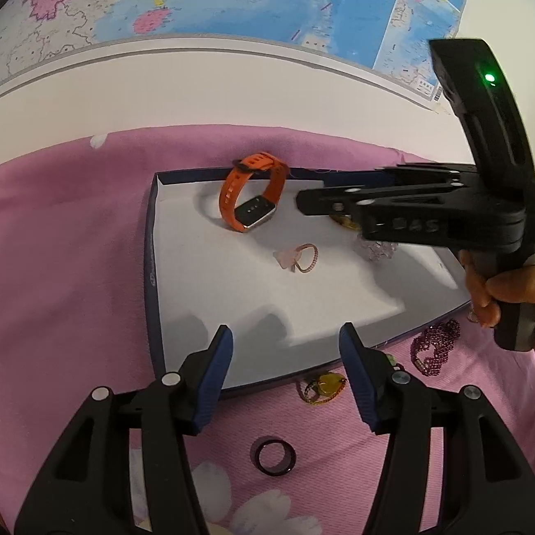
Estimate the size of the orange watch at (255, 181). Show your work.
Physical size ≈ 6.6 cm
Edge pixels: (236, 230), (267, 153)
Size in pixels = sqrt((267 - 236)^2 + (230 - 153)^2) = 83 px
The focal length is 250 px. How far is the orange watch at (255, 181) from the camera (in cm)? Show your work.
Distance = focal length * physical size / size in pixels = 250 * 6.6 / 83 = 19.9 cm
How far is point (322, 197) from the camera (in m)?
0.156
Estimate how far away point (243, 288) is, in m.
0.174
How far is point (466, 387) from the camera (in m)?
0.064
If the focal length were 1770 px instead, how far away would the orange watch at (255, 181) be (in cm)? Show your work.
Distance = focal length * physical size / size in pixels = 1770 * 6.6 / 83 = 140.7 cm
